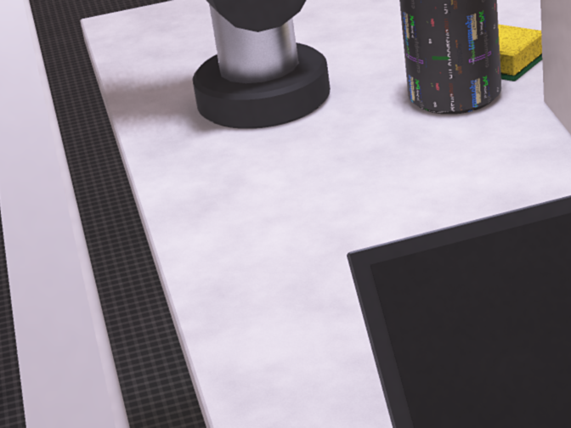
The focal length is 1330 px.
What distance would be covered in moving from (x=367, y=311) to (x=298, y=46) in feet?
2.07

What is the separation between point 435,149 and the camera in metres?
1.12

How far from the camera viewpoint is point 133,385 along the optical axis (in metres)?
2.31

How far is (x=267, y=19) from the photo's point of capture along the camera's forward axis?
1159 mm

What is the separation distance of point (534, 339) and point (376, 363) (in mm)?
83

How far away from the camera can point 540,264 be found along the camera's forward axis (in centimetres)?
68.7

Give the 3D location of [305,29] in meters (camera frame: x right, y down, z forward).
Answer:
(0.021, -0.194, 1.394)

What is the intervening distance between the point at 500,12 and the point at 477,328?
0.75 meters

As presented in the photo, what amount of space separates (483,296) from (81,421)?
1.314ft

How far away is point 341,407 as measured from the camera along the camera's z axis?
0.83 m

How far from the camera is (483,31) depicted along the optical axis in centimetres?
113.9

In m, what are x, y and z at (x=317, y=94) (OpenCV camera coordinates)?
(0.029, -0.109, 1.209)

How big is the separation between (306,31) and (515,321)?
755 mm

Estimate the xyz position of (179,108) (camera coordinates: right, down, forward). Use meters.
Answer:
(-0.101, -0.101, 1.261)

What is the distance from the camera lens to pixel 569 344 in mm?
683

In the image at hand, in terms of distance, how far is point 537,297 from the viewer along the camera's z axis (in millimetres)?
684

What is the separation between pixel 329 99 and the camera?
1.24m
